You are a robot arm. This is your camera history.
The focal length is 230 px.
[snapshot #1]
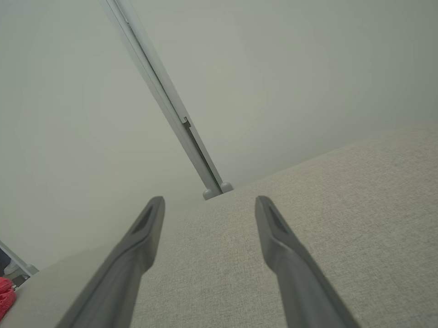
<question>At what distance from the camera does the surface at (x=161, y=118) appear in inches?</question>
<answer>Approximately 28.4 inches</answer>
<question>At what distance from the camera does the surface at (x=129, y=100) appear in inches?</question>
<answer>Approximately 27.5 inches</answer>
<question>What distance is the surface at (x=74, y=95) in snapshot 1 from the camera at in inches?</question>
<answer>Approximately 27.3 inches</answer>
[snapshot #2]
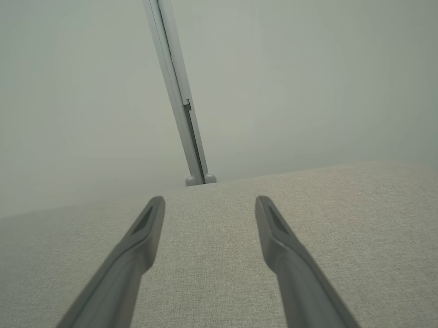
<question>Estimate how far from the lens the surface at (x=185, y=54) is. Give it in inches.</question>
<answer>Approximately 25.8 inches</answer>
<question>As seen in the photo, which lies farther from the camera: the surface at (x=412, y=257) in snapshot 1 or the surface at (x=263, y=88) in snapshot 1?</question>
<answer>The surface at (x=263, y=88) in snapshot 1</answer>
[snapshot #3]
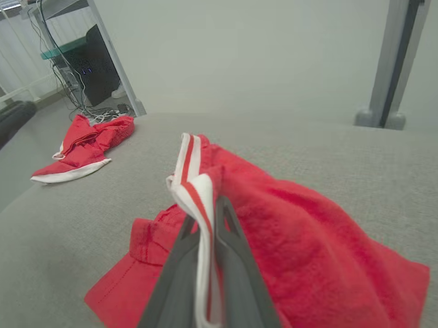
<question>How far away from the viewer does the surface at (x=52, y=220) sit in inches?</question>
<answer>Approximately 12.7 inches</answer>
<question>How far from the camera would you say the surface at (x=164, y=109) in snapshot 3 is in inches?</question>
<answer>Approximately 42.2 inches</answer>
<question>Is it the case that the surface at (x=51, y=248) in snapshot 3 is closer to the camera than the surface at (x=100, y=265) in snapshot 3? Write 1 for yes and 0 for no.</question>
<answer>0</answer>
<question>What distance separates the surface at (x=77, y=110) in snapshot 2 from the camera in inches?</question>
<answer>Approximately 28.6 inches</answer>
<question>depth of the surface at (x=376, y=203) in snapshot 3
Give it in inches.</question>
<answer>Approximately 9.0 inches</answer>
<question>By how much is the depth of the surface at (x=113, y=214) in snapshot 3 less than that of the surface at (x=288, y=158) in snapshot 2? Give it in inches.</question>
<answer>18.5 inches</answer>
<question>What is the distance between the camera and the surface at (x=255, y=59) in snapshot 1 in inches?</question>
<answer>Approximately 25.6 inches</answer>
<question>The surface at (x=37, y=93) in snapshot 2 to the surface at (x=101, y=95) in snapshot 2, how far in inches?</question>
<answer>Approximately 8.7 inches</answer>
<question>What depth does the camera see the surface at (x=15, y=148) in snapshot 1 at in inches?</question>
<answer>Approximately 29.8 inches</answer>
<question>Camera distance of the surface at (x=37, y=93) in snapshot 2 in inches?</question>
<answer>Approximately 27.8 inches</answer>
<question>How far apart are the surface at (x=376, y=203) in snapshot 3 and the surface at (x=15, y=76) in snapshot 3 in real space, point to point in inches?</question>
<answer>Approximately 120.9 inches</answer>
